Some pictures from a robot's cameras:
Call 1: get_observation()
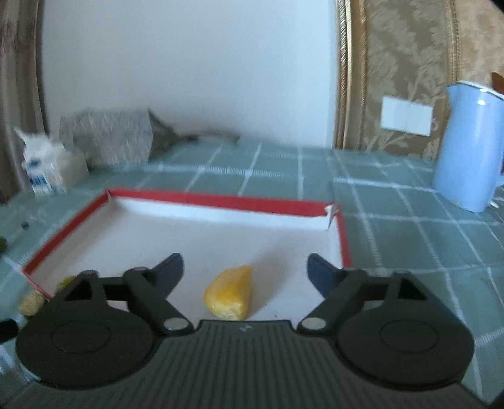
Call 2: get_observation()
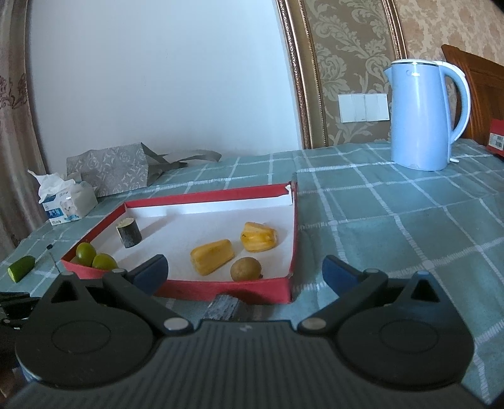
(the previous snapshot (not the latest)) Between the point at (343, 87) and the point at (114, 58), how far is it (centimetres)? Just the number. 77.5
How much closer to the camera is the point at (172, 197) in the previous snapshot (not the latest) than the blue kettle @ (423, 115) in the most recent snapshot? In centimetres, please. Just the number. 5.0
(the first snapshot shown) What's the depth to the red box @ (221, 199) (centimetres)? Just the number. 28.8
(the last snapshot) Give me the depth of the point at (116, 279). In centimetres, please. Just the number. 7.6
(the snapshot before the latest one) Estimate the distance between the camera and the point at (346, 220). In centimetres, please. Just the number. 29.1
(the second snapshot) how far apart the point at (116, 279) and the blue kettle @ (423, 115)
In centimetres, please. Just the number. 53.7
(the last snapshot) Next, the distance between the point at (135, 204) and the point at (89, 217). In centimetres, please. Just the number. 18.0
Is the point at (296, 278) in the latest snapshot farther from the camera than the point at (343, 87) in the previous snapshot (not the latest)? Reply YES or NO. NO
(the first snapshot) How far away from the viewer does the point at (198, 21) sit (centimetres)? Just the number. 55.9
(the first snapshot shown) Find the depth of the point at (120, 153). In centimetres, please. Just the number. 46.4
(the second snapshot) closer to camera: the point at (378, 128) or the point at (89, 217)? point at (89, 217)
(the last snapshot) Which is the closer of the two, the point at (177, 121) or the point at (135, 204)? point at (135, 204)
